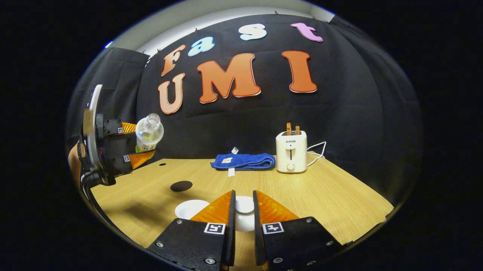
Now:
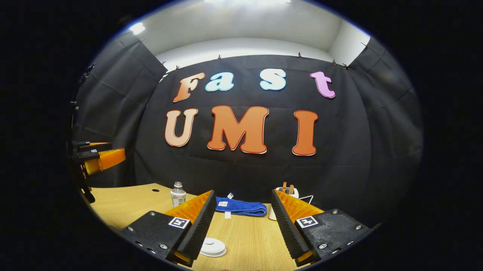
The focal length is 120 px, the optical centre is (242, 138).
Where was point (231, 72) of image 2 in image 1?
[210, 35]
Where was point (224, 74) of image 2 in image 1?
[203, 39]
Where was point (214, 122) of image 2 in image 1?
[202, 77]
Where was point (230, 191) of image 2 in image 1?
[234, 145]
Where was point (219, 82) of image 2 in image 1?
[200, 46]
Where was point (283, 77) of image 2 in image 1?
[263, 28]
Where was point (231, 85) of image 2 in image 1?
[212, 45]
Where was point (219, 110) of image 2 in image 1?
[204, 66]
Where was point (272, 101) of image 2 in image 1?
[256, 47]
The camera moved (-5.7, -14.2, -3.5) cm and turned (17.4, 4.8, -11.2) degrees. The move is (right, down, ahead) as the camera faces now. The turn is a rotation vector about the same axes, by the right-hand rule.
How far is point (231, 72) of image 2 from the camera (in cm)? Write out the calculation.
Same point in image 1: (210, 35)
Lens distortion: too large to triangulate
Estimated depth ≈ 87.4 cm
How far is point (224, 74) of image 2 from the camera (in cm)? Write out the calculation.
Same point in image 1: (203, 39)
Lens distortion: too large to triangulate
Estimated depth ≈ 86.8 cm
